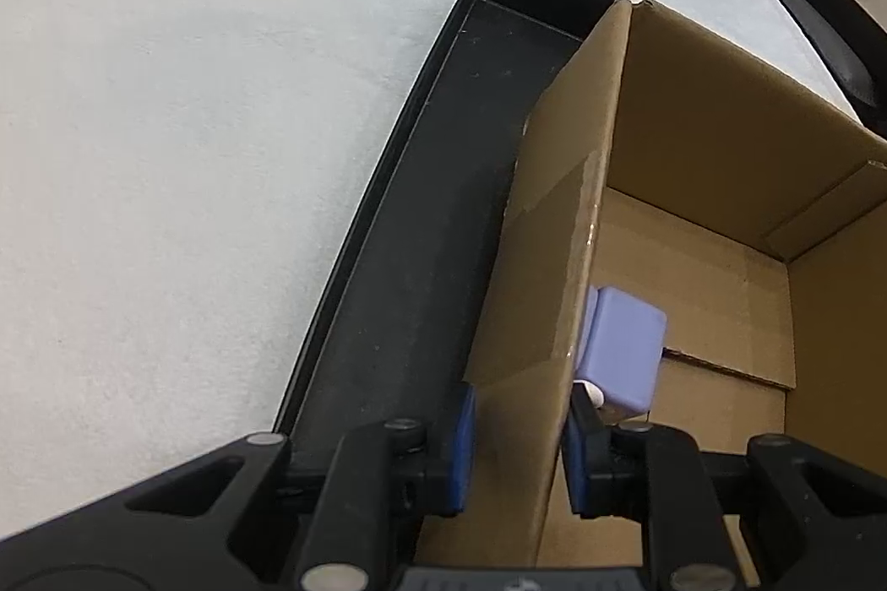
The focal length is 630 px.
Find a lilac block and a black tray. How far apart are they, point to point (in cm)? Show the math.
Lilac block: at (622, 330), depth ≈ 19.8 cm
Black tray: at (397, 315), depth ≈ 22.4 cm
Offset across the image ≈ 7.7 cm
Depth offset = 22.4 - 19.8 = 2.6 cm
Total distance = √(offset across the image² + depth offset²) = √(7.7² + 2.6²) = 8.1 cm
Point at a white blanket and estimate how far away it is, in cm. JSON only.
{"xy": [148, 13], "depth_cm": 24.3}
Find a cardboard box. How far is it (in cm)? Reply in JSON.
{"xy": [683, 177], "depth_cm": 25.9}
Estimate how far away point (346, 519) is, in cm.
7.3
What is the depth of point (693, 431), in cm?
23.9
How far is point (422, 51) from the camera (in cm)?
28.9
